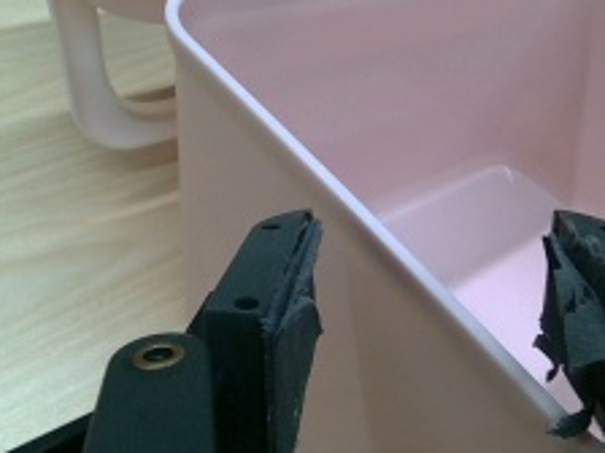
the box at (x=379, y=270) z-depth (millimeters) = 96
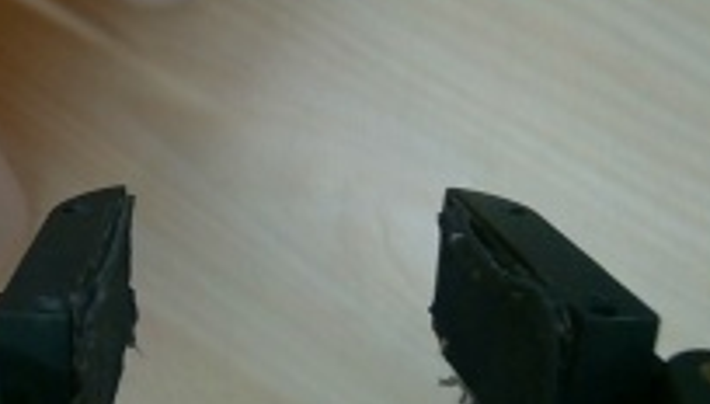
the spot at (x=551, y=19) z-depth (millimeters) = 286
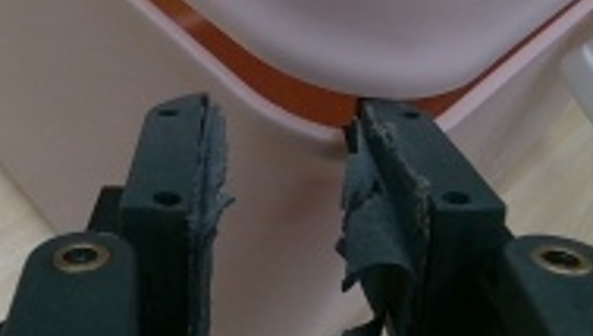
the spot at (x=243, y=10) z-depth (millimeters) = 95
